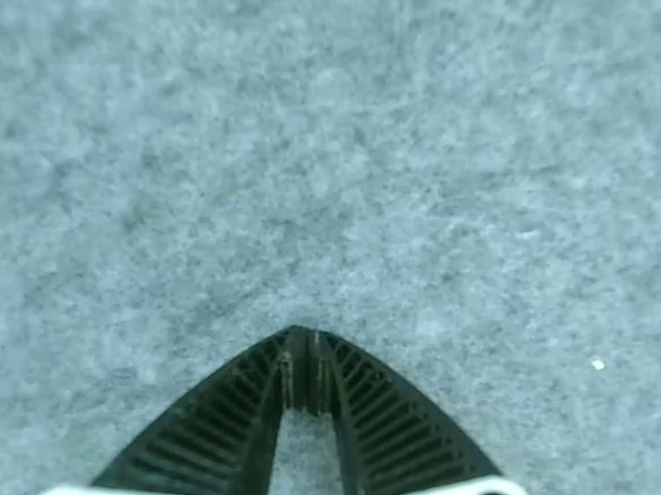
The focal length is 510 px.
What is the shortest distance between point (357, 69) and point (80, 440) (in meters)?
0.105

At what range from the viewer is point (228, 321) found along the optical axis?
0.116 m

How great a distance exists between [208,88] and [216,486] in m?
0.071

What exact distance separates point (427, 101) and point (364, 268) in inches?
1.45

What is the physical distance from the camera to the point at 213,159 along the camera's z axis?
4.13 inches

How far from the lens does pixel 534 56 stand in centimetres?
9.8

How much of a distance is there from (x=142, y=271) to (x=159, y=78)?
4.0 cm

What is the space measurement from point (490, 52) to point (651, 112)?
0.034 metres

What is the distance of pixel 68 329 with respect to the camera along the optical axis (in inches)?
4.61

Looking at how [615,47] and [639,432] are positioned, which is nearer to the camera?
[615,47]

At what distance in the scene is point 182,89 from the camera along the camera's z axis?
10.2cm

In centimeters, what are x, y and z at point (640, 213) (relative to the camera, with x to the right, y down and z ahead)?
(6.3, -0.7, 10.4)

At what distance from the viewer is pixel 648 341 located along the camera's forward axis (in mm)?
111

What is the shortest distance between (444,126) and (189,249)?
5.9cm

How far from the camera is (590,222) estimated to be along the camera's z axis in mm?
105

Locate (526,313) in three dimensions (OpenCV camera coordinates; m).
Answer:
(0.043, 0.014, 0.111)

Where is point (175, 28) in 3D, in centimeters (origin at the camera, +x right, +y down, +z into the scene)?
(-2.9, -4.2, 9.9)

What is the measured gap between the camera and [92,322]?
11.6 centimetres

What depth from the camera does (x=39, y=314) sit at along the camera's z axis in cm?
11.6
